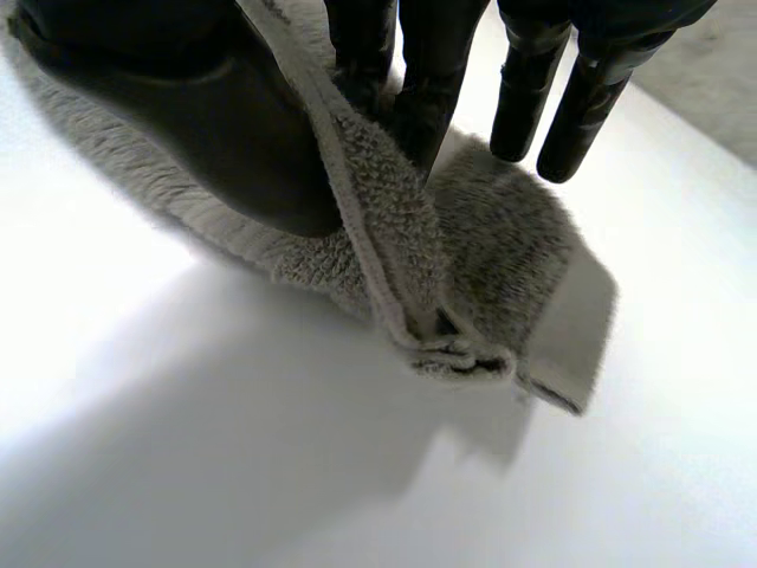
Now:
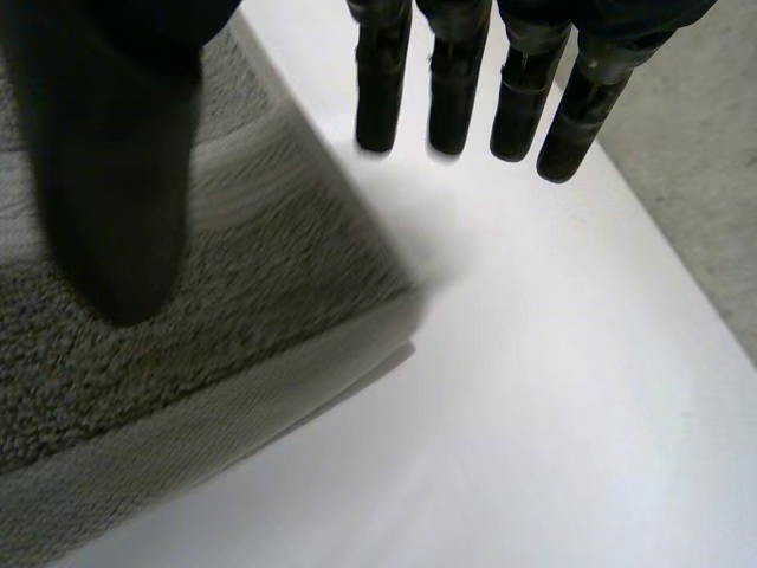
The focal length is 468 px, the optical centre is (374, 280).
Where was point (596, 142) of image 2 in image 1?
[721, 147]
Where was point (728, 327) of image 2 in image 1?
out of view
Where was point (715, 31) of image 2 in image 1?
out of view
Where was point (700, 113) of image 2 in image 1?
out of view
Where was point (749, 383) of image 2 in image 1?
out of view
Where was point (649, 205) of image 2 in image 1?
out of view
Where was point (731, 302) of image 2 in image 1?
out of view
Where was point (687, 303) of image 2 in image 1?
out of view
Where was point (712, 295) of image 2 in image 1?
out of view
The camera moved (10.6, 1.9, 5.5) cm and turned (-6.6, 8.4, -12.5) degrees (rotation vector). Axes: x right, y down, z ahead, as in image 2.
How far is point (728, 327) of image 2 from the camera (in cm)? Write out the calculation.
Match in image 1: out of view, so can't triangulate
Depth ≈ 52.0 cm
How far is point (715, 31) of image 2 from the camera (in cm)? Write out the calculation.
Match in image 1: out of view, so can't triangulate
Depth ≈ 44.7 cm
